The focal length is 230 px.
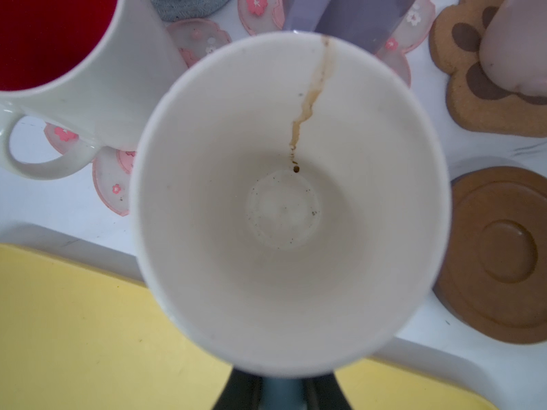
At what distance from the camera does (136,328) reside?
0.542 ft

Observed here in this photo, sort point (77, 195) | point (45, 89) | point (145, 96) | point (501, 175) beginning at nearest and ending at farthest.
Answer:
1. point (45, 89)
2. point (145, 96)
3. point (501, 175)
4. point (77, 195)

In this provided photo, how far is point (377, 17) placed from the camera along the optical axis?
117mm

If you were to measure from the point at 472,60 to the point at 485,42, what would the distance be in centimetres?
1.2

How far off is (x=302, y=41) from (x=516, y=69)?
17.4cm

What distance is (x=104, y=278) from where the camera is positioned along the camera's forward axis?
16.7 cm

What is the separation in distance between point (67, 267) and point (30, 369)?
0.221 feet

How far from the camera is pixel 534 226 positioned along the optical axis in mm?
154

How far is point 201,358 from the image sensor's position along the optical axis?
0.534ft

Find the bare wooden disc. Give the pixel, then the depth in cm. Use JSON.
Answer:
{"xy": [512, 256], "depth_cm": 15.6}

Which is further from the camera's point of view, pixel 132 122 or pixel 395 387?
pixel 395 387

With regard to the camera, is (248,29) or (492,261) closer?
(492,261)

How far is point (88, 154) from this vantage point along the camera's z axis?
155mm

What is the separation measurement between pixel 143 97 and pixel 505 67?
22.8 centimetres

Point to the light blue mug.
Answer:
(289, 199)

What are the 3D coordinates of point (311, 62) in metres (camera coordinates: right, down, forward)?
(0.011, -0.038, 0.063)

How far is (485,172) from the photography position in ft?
0.51

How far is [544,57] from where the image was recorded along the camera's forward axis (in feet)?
0.40

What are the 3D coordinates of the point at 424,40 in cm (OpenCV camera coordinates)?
(11.9, -12.2, 17.2)
